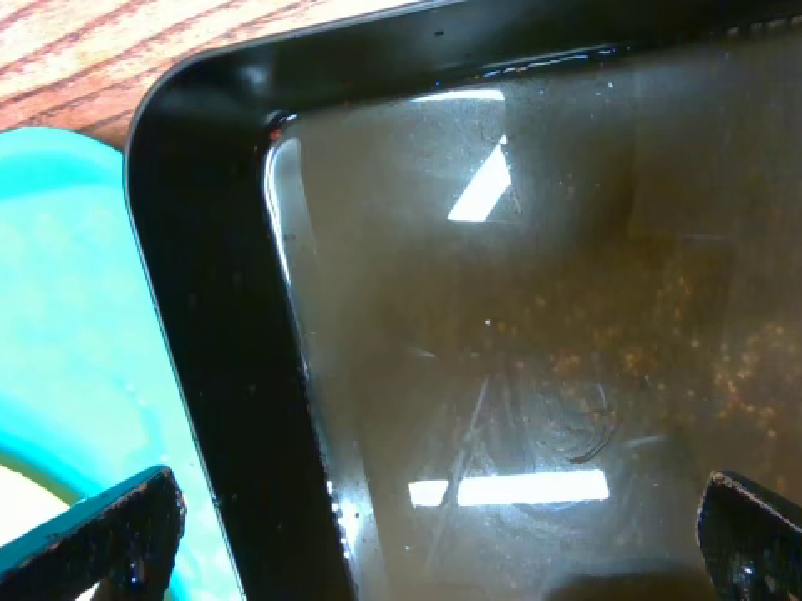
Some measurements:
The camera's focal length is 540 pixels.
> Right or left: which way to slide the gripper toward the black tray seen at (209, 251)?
left
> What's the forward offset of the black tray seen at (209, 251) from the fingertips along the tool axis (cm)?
4.6 cm
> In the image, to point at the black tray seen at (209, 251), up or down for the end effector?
up
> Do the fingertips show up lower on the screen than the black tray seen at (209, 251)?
yes
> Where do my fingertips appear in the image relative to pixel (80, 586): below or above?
above
